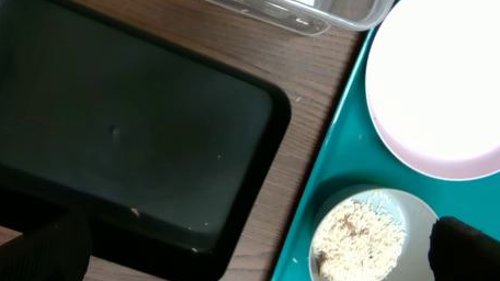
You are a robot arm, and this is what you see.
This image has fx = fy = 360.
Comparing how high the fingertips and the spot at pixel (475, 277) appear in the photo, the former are higher.
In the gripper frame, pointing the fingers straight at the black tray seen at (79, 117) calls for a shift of 6 inches left and 3 inches down.
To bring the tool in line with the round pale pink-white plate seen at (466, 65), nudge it right.
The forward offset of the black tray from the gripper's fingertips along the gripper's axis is 8 inches.
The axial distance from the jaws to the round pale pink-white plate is 9 inches.
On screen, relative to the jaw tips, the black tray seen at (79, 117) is higher.
